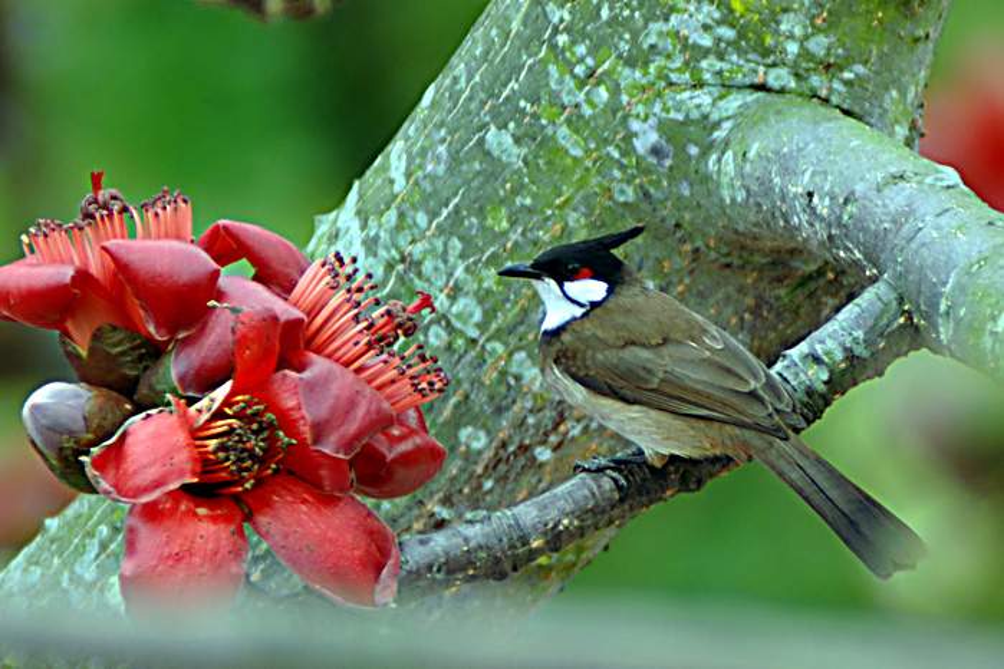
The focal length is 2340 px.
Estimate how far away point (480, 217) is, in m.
0.861
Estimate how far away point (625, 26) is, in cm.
86.0
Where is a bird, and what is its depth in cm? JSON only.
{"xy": [688, 389], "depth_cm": 104.9}
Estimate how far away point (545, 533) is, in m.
0.797
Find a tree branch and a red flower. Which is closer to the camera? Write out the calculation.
Tree branch: at (647, 484), depth ≈ 86.5 cm
Red flower: at (253, 480), depth ≈ 73.2 cm
Compare the depths: 73.2 < 86.5
Closer: red flower
